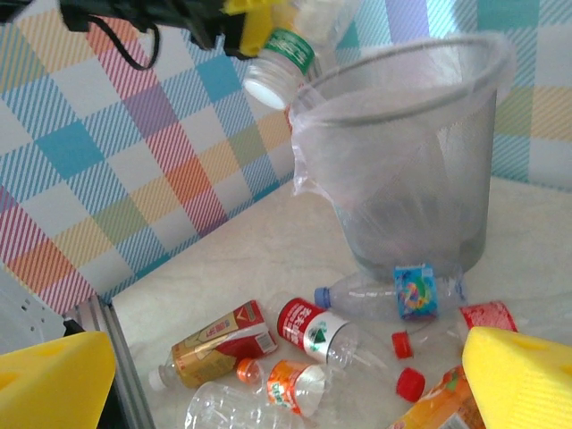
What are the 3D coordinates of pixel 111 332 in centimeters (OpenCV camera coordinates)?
(-32.2, 22.0, 65.9)

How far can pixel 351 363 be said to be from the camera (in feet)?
1.380

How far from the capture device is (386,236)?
46.3 cm

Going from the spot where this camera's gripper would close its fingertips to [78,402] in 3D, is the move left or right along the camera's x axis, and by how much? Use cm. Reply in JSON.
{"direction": "left", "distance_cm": 4.8}

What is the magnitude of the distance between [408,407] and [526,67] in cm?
52.7

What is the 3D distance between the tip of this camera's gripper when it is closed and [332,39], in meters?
0.262

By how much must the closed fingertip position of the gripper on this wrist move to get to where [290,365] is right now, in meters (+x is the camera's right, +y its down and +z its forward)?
(0.009, 0.143, 0.324)

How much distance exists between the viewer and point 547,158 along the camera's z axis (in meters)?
0.585

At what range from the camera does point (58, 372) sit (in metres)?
0.072

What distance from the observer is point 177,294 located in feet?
2.251

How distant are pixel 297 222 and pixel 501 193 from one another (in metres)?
0.385

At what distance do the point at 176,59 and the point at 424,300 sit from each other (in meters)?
0.661

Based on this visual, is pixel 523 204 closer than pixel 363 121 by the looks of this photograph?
No

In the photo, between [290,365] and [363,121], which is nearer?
[363,121]

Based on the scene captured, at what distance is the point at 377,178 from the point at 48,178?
61.8 centimetres

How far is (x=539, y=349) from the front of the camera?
0.250 feet

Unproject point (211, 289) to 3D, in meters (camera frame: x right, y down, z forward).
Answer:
(-0.133, 0.139, 0.664)

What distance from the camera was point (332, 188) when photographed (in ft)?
1.334

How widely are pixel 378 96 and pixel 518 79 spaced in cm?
36.3

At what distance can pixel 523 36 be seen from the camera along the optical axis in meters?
0.521

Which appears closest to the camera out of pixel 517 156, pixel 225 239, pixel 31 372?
pixel 31 372

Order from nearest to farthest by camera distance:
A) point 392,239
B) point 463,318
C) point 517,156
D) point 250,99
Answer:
point 463,318, point 392,239, point 517,156, point 250,99

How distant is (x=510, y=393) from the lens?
7.6 centimetres

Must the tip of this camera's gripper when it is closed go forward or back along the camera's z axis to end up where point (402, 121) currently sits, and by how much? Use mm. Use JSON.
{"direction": "forward", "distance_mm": 253}

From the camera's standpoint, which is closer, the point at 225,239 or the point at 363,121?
the point at 363,121

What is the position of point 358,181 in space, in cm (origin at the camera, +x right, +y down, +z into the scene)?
(8.5, -3.8, 39.0)

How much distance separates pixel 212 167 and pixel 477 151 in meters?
0.603
